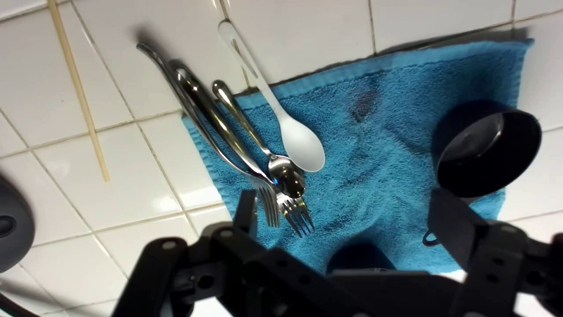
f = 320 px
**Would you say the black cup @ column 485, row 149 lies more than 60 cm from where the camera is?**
No.

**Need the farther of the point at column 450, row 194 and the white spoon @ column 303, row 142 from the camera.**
I think the white spoon @ column 303, row 142.

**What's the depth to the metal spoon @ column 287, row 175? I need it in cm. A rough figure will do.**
The metal spoon @ column 287, row 175 sits about 32 cm away.

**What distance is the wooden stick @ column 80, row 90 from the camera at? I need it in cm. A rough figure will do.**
The depth is 28 cm.

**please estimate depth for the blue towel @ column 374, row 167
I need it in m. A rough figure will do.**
0.32 m from the camera.

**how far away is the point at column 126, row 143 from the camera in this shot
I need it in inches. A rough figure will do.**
Its depth is about 12 in.

